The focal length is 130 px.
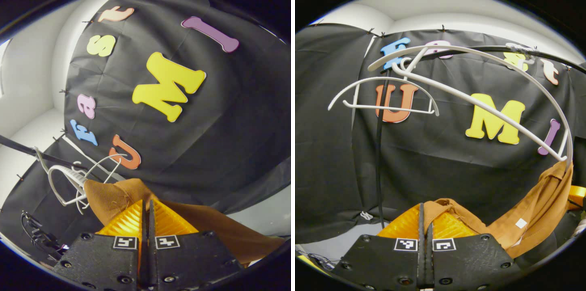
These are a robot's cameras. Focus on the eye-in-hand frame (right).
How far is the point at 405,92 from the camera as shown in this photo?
0.687 metres

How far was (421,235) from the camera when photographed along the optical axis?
6.9 cm

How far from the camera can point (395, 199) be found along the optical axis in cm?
82.6

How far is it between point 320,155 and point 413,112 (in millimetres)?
651

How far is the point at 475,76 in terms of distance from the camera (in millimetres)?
642

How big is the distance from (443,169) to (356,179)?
2.232 ft

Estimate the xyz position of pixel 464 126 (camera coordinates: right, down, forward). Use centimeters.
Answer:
(13.6, -12.0, 69.9)

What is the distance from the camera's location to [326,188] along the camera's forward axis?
0.563 metres

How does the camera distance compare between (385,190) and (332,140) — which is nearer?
(332,140)

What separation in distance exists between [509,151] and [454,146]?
0.339 meters

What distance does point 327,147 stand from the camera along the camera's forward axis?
0.565 meters

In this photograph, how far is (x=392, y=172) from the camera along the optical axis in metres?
0.781

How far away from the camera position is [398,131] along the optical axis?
72.2cm

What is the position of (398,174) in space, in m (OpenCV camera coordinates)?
(-0.267, 0.212, 0.782)

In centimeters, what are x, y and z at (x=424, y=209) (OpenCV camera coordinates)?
(-1.4, 7.2, 11.3)

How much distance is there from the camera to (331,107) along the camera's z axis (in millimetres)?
538

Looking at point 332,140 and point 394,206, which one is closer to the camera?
point 332,140

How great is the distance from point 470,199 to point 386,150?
655 mm

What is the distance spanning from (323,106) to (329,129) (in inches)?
6.54

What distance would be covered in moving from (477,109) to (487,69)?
306 millimetres
